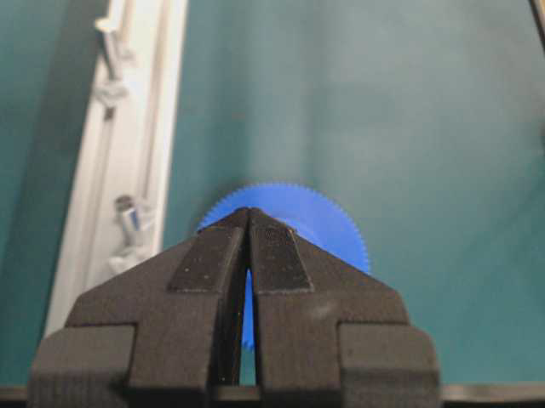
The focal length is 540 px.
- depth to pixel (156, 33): 42.3 cm
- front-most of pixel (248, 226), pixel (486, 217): pixel (248, 226)
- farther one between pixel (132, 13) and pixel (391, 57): pixel (391, 57)
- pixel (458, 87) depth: 49.1 cm
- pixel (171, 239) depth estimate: 37.7 cm
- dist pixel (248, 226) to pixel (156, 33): 32.0 cm
